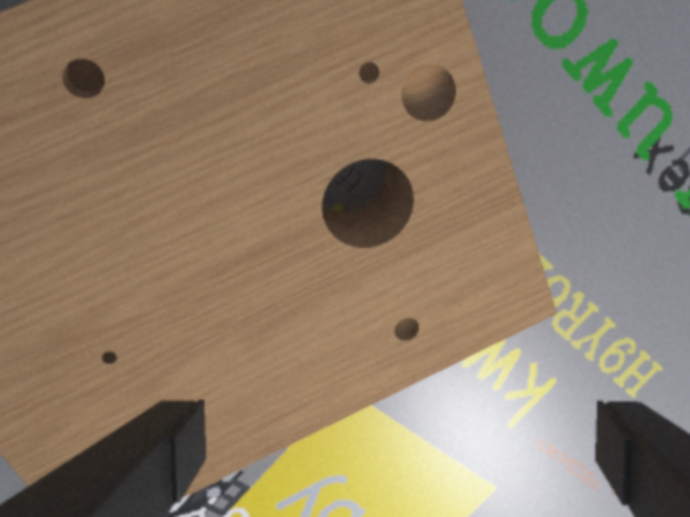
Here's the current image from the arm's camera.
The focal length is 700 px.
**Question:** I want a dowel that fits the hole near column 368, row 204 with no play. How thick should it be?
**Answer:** Approximately 0.031 m.

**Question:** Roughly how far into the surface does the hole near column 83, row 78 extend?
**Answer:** Approximately 0.009 m.

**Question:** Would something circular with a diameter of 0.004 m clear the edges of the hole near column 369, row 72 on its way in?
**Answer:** Yes.

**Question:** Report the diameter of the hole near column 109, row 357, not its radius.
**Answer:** Approximately 0.005 m.

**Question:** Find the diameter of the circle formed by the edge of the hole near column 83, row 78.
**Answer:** Approximately 0.011 m.

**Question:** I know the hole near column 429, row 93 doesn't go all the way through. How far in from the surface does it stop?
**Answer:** Approximately 0.006 m.

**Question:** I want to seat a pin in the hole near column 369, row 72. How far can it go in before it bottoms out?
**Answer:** Approximately 0.004 m.

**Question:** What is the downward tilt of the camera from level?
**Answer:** Approximately 63°.

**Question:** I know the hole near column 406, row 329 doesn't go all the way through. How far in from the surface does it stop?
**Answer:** Approximately 0.004 m.

